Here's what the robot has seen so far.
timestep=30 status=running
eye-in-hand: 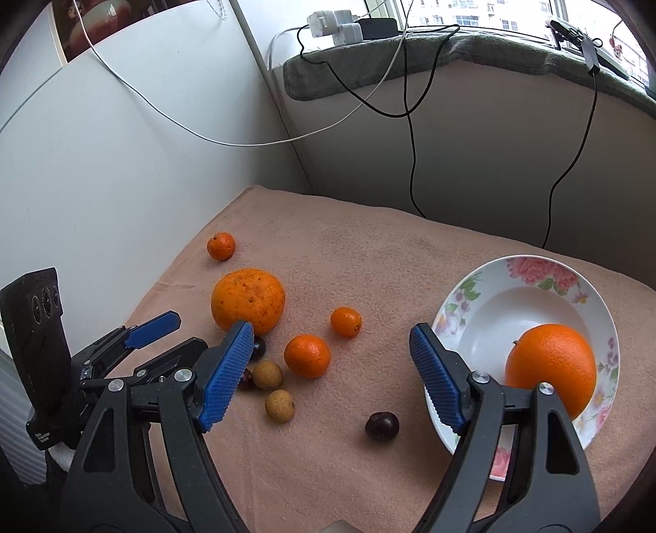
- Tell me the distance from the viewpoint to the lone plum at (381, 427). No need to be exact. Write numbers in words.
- fourteen centimetres
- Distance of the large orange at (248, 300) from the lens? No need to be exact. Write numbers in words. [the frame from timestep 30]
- twenty-one centimetres
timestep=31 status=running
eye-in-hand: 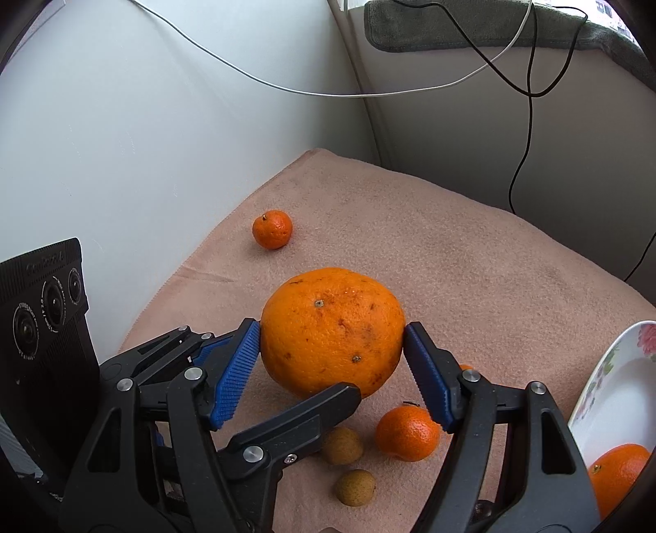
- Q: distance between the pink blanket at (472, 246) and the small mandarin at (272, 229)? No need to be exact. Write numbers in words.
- eighteen centimetres
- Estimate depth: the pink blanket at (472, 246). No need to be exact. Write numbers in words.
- eighteen centimetres
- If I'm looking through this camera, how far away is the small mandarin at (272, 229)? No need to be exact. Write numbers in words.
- twenty-four centimetres
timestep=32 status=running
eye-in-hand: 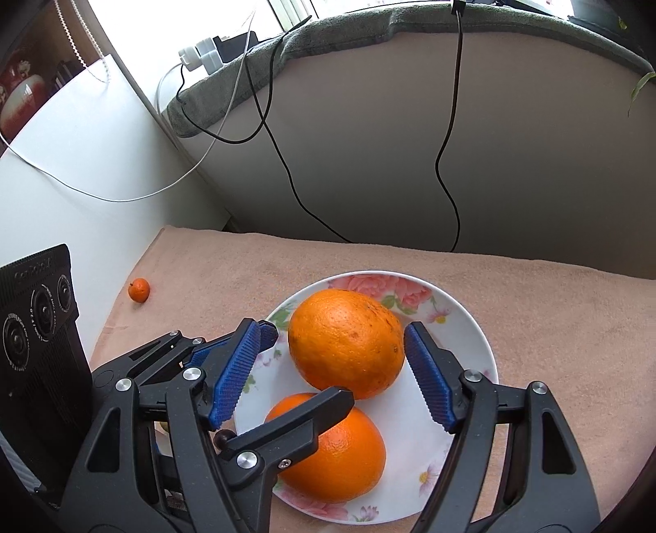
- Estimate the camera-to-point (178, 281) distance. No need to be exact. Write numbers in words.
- thirty-two centimetres
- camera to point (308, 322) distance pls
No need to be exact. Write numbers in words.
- thirteen centimetres
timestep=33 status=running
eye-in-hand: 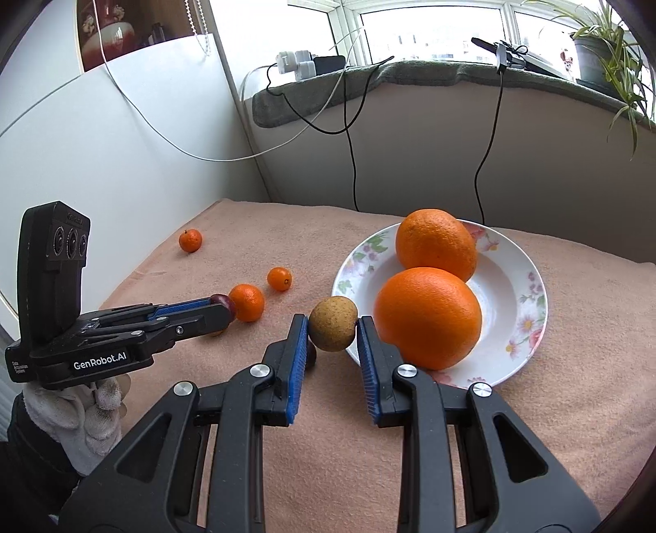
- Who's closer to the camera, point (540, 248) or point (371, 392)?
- point (371, 392)
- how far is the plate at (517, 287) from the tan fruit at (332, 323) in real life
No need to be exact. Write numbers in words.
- seventeen centimetres
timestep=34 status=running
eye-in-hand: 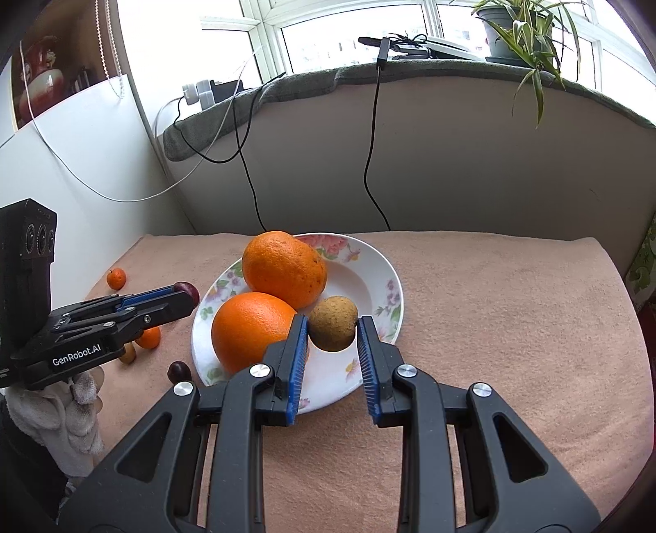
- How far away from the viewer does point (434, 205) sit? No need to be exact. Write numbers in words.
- thirty-eight centimetres
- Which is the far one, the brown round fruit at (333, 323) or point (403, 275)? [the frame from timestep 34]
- point (403, 275)
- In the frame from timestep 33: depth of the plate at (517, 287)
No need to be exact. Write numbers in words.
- seventeen centimetres
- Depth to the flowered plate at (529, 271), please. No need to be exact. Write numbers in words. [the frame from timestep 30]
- seventeen centimetres
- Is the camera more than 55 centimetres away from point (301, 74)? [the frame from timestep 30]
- no
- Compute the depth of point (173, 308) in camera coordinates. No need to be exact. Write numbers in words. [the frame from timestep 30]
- thirty centimetres
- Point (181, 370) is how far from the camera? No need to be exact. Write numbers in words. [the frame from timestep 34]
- eighteen centimetres
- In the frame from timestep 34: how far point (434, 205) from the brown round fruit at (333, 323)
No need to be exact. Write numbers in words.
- thirty-four centimetres
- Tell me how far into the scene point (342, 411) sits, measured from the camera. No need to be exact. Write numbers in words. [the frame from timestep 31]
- nine centimetres
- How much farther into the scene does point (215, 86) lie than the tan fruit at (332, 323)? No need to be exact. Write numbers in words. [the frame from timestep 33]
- thirty centimetres
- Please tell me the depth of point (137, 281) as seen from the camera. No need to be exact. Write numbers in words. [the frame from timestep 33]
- thirty-five centimetres
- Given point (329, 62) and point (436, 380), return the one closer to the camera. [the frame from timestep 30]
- point (436, 380)
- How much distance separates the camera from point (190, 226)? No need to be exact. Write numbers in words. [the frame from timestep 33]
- forty-four centimetres
